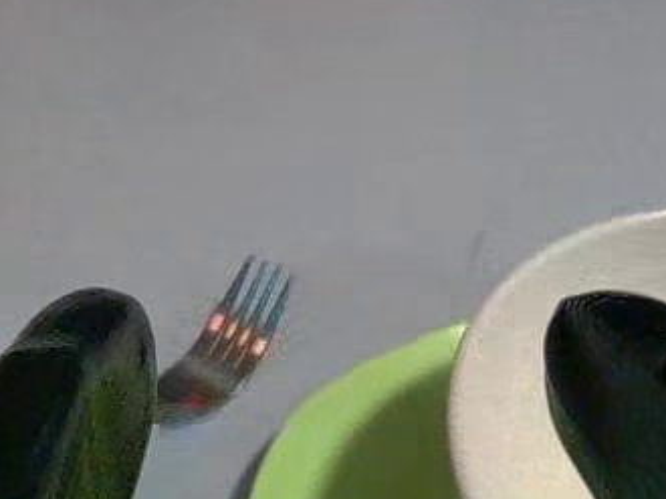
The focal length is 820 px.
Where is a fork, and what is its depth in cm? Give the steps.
Pixel: (229, 338)
Endpoints: (202, 329), (255, 367)
Size in pixels = sqrt((255 - 202)**2 + (367 - 329)**2) = 65 px
Physical size ~ 2.2 cm
Distance from the camera = focal length * physical size / size in pixels = 820 * 2.2 / 65 = 27.8 cm
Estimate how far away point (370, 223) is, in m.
0.319
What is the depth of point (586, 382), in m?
0.094
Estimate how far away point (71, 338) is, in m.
0.085
